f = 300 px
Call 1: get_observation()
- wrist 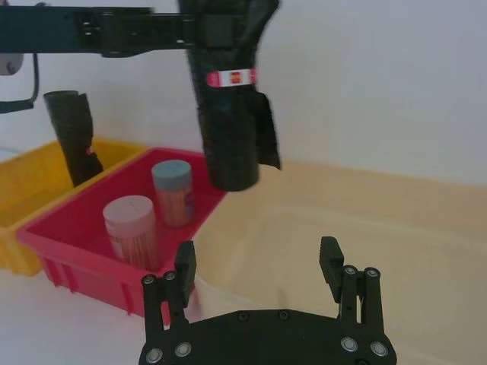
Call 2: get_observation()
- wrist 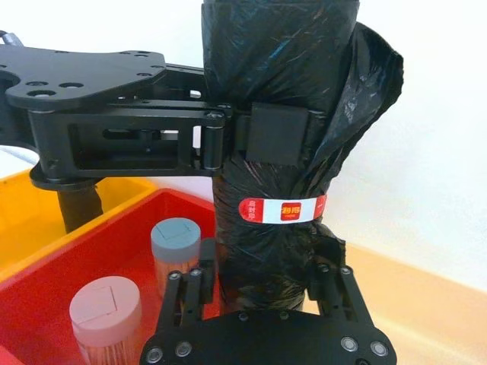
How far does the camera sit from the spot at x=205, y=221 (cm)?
38.0 cm
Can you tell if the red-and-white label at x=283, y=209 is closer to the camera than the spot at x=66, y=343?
yes
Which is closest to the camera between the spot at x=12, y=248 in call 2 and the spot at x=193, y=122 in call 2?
the spot at x=193, y=122 in call 2
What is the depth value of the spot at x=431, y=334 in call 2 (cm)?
31.1 cm
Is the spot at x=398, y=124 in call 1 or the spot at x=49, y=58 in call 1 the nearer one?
the spot at x=398, y=124 in call 1
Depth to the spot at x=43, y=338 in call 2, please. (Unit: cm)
27.7 cm
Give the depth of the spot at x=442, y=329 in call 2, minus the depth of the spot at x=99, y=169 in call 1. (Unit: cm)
-16.8 cm
